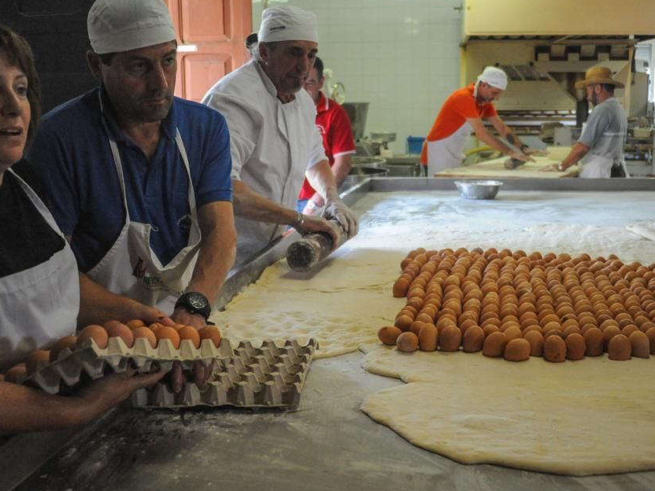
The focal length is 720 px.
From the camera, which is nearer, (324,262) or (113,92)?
(113,92)

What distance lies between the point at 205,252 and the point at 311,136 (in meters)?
1.44

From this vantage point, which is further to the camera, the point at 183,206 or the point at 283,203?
the point at 283,203

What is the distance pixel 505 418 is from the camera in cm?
125

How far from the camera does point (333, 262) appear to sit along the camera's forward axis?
2.57m

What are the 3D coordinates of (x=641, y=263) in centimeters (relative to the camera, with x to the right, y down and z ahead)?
(107, 6, 248)

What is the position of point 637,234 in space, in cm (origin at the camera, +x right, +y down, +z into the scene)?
(126, -5, 298)

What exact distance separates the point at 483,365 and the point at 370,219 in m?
2.02

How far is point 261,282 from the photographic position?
88.1 inches

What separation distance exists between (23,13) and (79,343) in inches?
90.8

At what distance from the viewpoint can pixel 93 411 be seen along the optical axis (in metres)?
1.02

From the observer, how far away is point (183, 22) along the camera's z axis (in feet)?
17.0

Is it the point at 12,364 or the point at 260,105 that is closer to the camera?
the point at 12,364

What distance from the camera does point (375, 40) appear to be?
25.6ft

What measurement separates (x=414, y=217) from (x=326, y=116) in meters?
1.11

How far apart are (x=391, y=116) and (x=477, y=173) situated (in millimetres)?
2945

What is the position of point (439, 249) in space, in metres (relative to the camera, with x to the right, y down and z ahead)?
(0.43, 0.01, 2.76)

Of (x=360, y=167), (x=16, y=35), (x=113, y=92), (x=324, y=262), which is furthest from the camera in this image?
(x=360, y=167)

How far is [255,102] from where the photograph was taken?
2687 mm

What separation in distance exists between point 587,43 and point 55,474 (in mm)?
6996

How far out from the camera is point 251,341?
1653 millimetres

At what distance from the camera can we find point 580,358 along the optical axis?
5.13 ft

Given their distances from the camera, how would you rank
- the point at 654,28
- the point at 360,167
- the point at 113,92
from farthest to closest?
the point at 654,28 → the point at 360,167 → the point at 113,92
